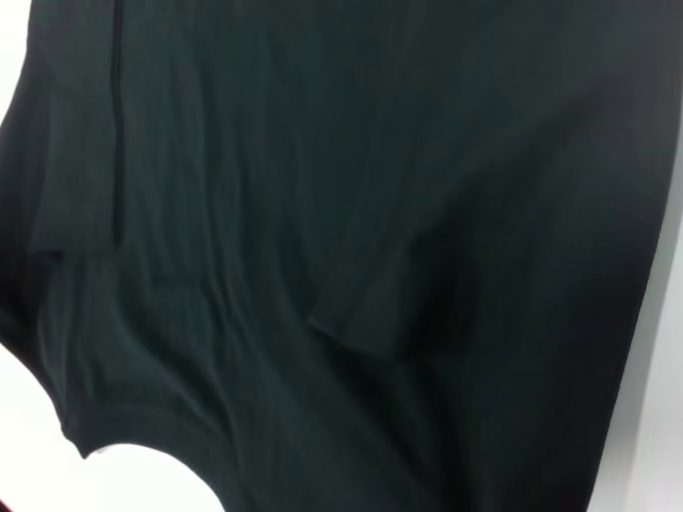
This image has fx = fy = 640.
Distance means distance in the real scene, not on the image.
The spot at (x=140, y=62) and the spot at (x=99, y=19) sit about 61 millimetres from each other.
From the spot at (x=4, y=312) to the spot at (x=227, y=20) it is 310 millimetres.
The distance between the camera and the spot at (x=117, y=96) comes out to 433 millimetres.
